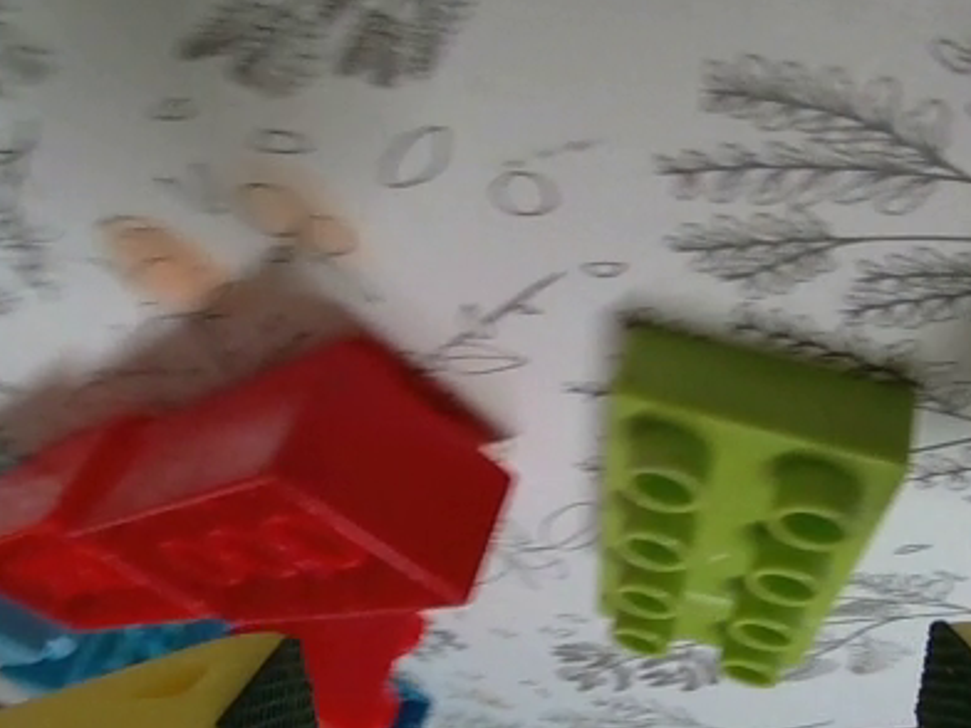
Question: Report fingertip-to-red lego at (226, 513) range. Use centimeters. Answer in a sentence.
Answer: The red lego at (226, 513) is located 5.9 centimeters from the end effector's fingertips.

